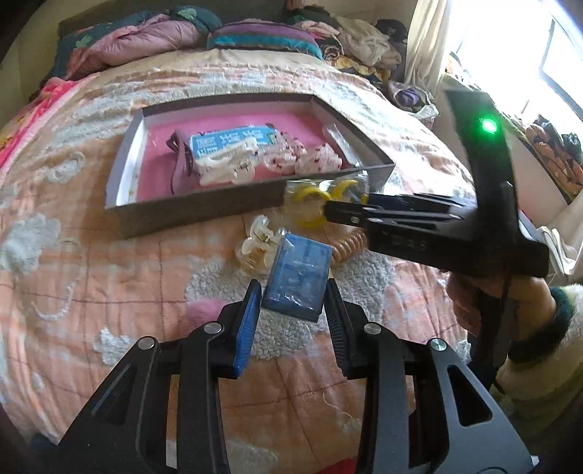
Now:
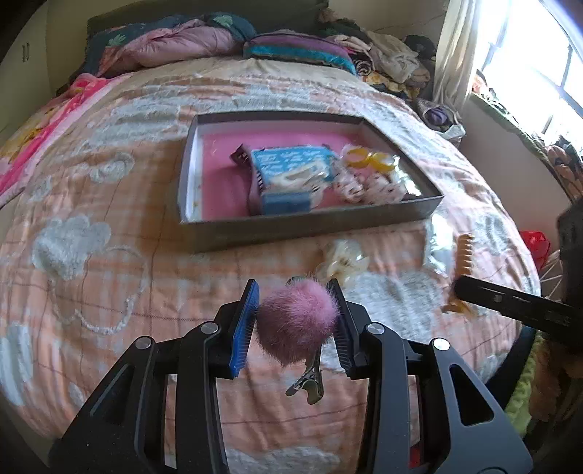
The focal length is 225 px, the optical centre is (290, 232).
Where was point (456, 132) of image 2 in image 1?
[428, 112]
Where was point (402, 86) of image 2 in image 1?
[372, 69]
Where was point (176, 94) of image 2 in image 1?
[133, 90]
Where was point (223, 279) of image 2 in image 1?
[146, 262]
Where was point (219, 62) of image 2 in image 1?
[182, 55]
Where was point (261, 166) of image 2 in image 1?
[197, 149]
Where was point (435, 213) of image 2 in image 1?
[389, 184]
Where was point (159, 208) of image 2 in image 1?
[100, 200]
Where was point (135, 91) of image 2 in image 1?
[96, 91]
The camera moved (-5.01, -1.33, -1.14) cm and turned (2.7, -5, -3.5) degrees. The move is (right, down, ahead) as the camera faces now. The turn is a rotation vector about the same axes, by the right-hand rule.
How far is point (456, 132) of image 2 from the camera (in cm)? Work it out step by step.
In image 1: (428, 112)
Lens distortion: too large to triangulate
Estimated depth ≈ 111.0 cm
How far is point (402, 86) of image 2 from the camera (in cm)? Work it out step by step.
In image 1: (372, 69)
Lens distortion: too large to triangulate
Estimated depth ≈ 134.0 cm
